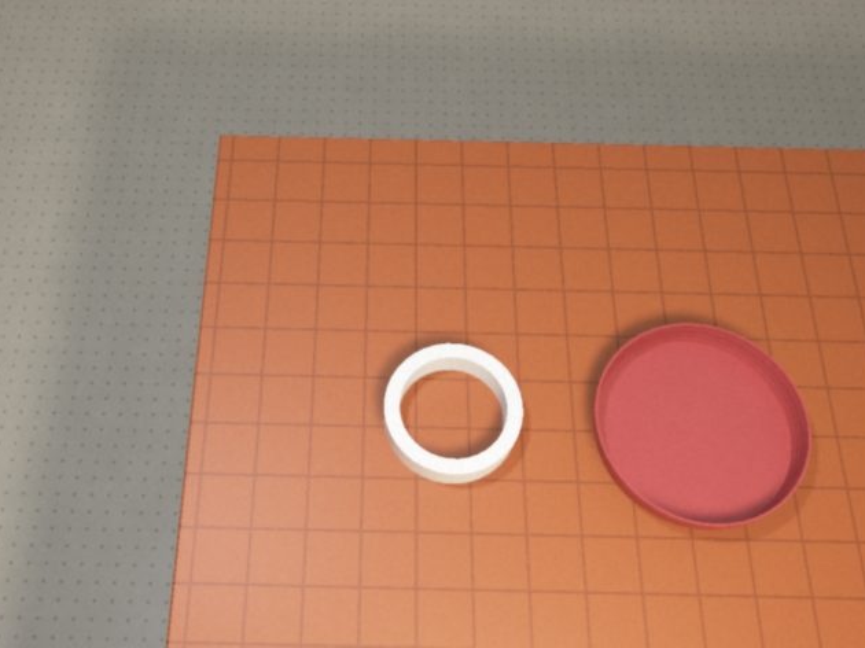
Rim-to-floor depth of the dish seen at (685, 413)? Roughly 2cm
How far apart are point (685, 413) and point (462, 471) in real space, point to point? Roughly 17cm
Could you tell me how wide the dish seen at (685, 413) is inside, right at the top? Roughly 14cm
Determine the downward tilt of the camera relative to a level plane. Roughly 64 deg
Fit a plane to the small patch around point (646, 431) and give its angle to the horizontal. Roughly 0 deg
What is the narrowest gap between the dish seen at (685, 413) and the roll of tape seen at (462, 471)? Roughly 5cm
